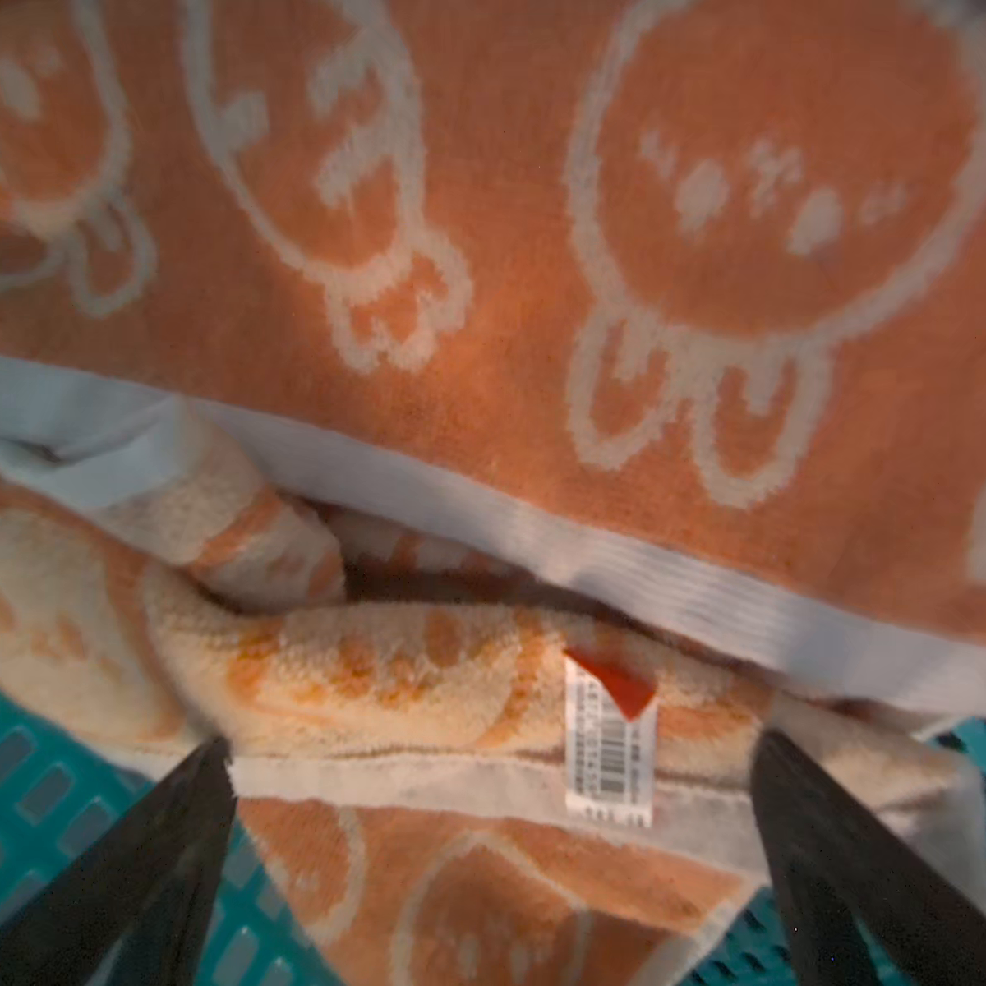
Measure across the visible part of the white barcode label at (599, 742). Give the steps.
True span ~ 1.5 cm
Edges: (565, 742), (656, 742)
Apparent span = 656 - 565 = 91 px
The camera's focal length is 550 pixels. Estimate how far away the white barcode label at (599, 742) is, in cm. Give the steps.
Distance from the camera = focal length * true span / apparent span = 550 * 1.5 / 91 = 9.1 cm
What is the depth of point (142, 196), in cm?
8.8
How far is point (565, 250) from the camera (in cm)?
7.5
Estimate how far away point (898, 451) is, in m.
0.074
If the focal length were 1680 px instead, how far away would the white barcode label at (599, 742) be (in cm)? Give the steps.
Distance from the camera = focal length * true span / apparent span = 1680 * 1.5 / 91 = 27.7 cm
